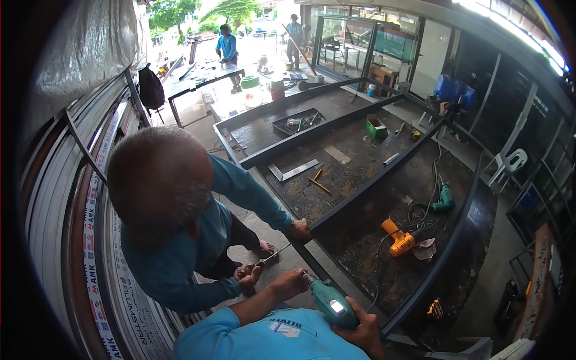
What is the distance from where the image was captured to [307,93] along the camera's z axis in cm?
154.0

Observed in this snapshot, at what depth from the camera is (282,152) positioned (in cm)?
105.9

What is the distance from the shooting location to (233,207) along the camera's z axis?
1.665 metres

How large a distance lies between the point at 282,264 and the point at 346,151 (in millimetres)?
951

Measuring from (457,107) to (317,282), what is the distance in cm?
296.2

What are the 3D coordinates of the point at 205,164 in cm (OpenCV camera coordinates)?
(-14.0, -1.7, 23.3)

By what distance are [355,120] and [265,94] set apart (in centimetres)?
78.6

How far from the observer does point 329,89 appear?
167.7 cm

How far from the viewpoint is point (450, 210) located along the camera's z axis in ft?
2.501

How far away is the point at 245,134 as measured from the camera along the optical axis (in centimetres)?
118.9

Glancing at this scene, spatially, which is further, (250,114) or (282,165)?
(250,114)

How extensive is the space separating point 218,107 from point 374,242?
5.317ft

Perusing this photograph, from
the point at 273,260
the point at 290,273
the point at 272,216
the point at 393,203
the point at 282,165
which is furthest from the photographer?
the point at 273,260

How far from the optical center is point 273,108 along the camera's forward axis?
144.1cm

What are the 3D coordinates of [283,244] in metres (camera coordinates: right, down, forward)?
(-0.172, 0.533, 1.389)

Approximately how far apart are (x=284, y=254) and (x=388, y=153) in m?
1.055

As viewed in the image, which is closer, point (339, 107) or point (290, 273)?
point (290, 273)

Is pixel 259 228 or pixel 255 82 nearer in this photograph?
pixel 255 82

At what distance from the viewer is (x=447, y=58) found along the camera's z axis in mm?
1965

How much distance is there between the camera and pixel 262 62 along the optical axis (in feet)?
13.642

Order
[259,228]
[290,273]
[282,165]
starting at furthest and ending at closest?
[259,228]
[282,165]
[290,273]

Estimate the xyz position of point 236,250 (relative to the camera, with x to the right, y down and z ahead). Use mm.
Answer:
(-551, 593, 1342)

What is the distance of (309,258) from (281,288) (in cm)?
25.4
